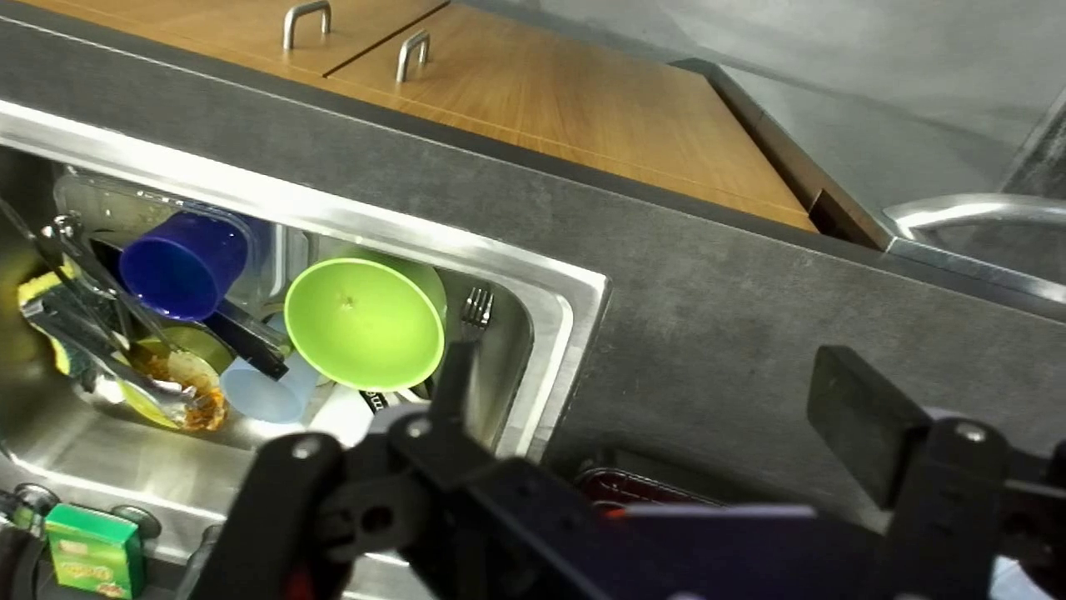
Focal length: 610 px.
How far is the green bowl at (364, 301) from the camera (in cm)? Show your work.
Actual size ≈ 14.6 cm
Edges: (284, 316), (442, 324)
Size in pixels = √((442 − 284)² + (324 − 316)²) = 158 px
Distance from the camera = focal length × actual size / size in pixels = 610 × 14.6 / 158 = 56.4 cm
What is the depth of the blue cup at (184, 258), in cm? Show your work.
Actual size ≈ 9.4 cm
Edges: (150, 307), (213, 218)
Size in pixels = √((213 − 150)² + (307 − 218)²) = 109 px
Distance from the camera = focal length × actual size / size in pixels = 610 × 9.4 / 109 = 52.6 cm
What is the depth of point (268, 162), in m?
0.423
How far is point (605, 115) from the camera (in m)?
0.697
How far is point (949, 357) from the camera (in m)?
0.448
